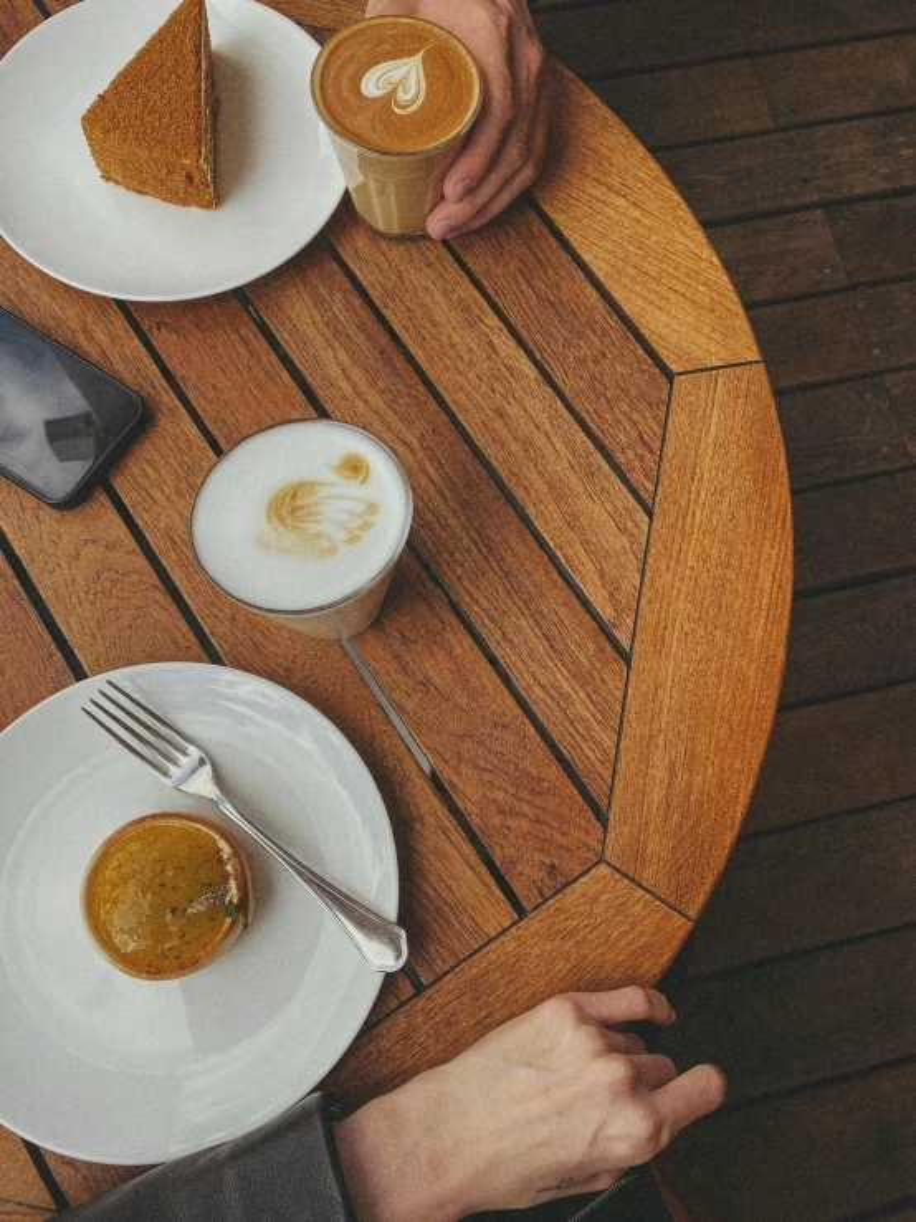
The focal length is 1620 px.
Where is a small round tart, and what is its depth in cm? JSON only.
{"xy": [166, 895], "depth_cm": 67.2}
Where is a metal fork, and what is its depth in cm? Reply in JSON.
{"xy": [202, 782], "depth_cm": 69.3}
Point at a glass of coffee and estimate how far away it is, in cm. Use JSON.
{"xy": [395, 114], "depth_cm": 73.8}
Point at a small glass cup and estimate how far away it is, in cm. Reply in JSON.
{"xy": [367, 582], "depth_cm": 67.4}
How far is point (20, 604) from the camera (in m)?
0.738
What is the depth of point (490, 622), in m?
0.730
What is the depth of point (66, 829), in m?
0.691
